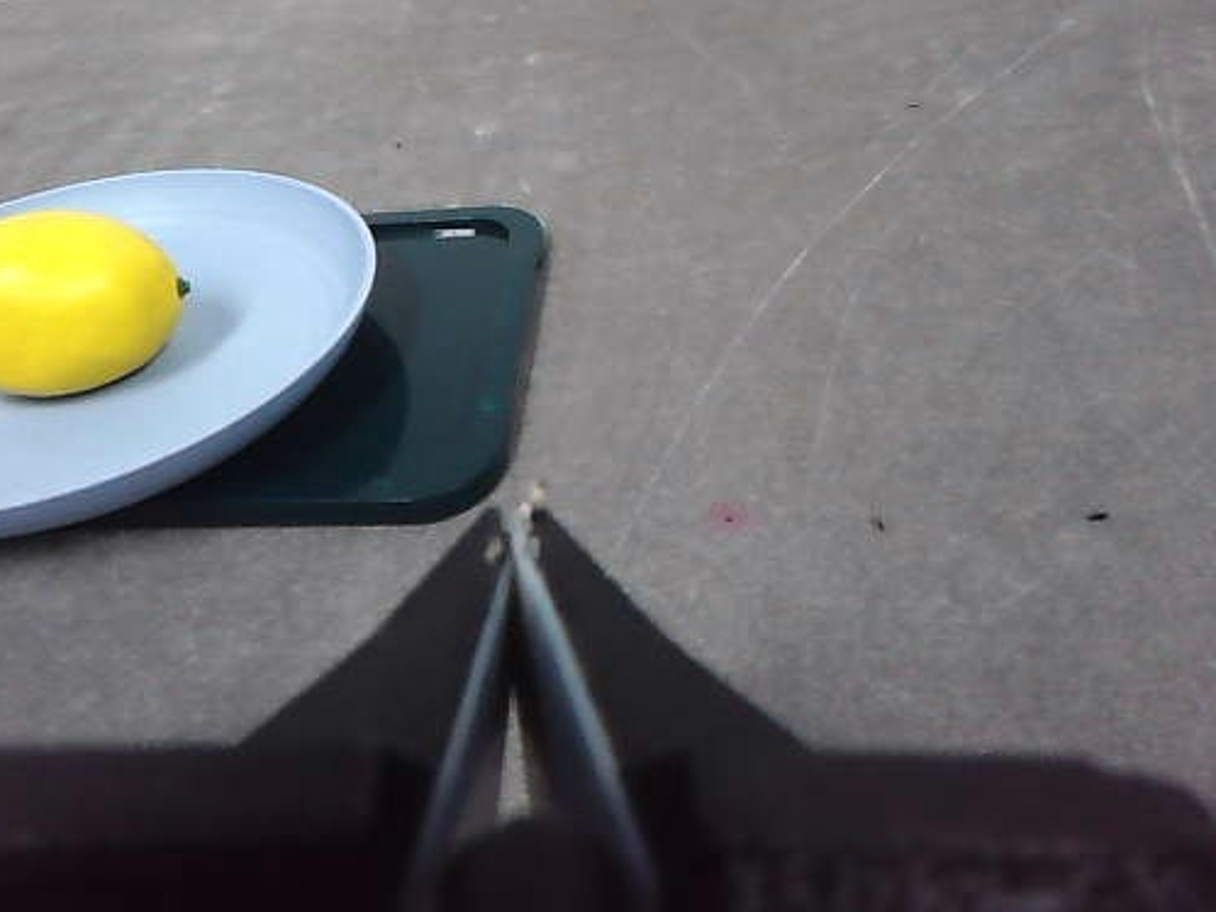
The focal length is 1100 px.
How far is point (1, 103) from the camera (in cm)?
59.9
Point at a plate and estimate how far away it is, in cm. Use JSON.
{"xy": [264, 291], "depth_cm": 38.5}
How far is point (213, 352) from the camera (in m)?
0.365
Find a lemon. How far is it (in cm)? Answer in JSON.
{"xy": [47, 303], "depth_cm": 32.4}
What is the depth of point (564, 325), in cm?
37.0
